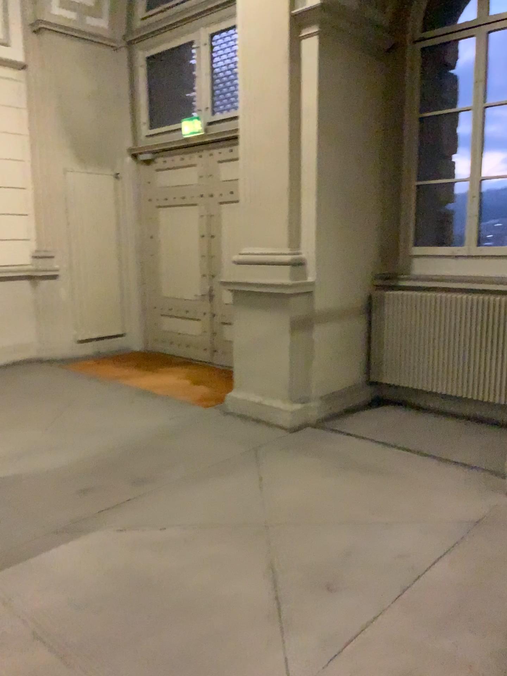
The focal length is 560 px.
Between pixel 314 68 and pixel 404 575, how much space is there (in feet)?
12.8

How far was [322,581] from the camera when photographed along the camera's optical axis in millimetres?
2775

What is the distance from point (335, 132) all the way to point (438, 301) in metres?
1.75

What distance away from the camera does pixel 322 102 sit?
15.7ft

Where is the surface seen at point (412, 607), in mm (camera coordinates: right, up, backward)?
(729, -1265, -2570)

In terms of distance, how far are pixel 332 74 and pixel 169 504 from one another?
3.75 metres

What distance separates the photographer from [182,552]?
9.94 feet

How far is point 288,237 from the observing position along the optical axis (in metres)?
4.95

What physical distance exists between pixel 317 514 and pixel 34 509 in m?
1.75

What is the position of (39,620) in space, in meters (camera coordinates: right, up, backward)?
(-0.94, -1.28, -2.48)

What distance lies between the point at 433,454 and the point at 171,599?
2466 millimetres

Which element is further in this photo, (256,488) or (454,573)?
(256,488)

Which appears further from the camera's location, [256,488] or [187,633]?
[256,488]

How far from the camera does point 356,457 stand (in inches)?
171

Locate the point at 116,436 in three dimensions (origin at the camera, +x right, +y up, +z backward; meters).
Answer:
(-1.15, -0.89, -4.75)

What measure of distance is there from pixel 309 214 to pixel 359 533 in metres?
2.72

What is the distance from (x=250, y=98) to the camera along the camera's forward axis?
16.1 feet

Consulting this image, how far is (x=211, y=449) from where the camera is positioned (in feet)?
14.8

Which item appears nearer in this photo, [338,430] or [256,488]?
[256,488]

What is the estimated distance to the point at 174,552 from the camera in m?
3.03

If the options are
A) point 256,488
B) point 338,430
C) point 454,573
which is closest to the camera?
point 454,573

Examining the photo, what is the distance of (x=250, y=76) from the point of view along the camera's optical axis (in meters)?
4.89

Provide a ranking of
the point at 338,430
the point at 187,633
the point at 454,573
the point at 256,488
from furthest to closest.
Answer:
the point at 338,430
the point at 256,488
the point at 454,573
the point at 187,633
